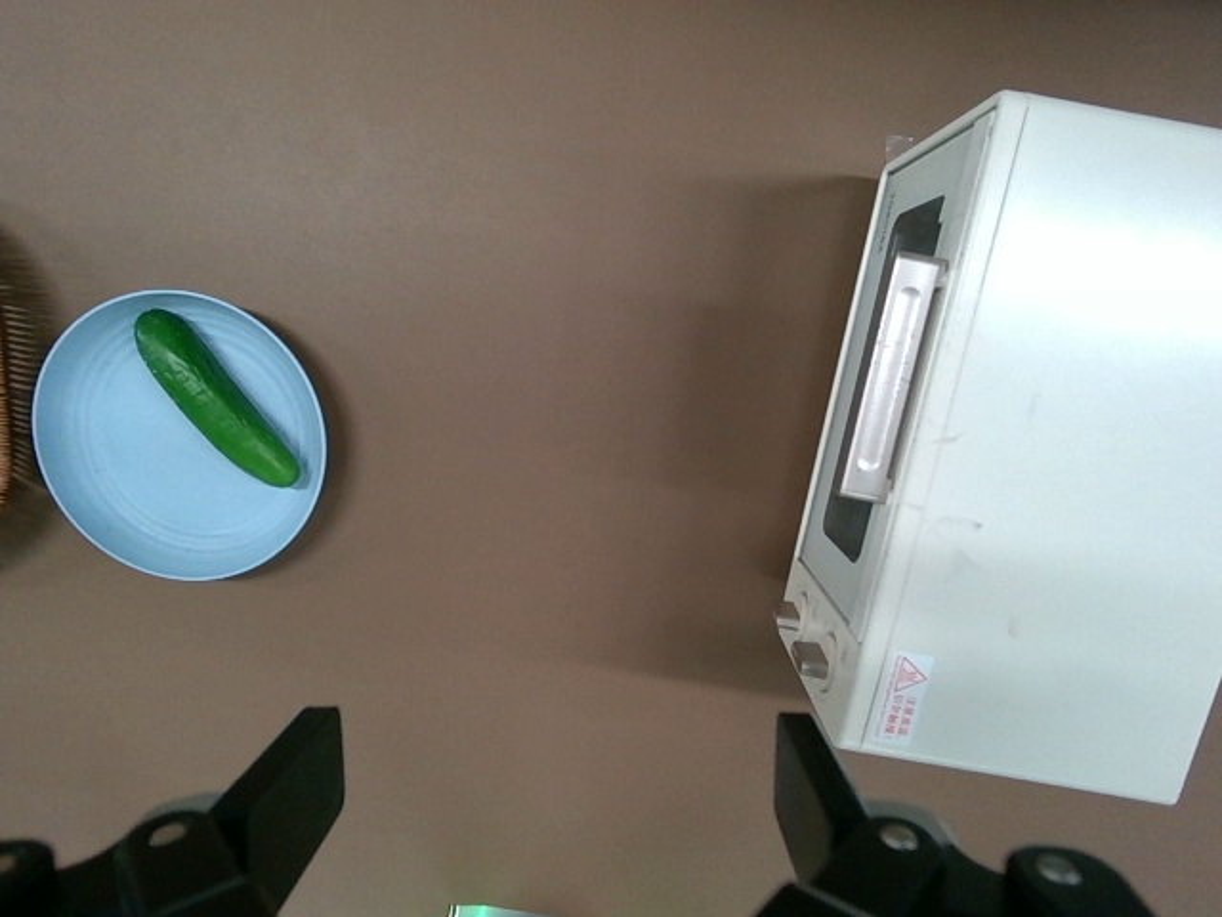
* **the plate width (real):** 8.9 in
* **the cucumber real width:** 1.6 in
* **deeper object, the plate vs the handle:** The plate
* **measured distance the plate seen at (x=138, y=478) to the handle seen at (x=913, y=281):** 23.2 in
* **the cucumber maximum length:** 6.4 in
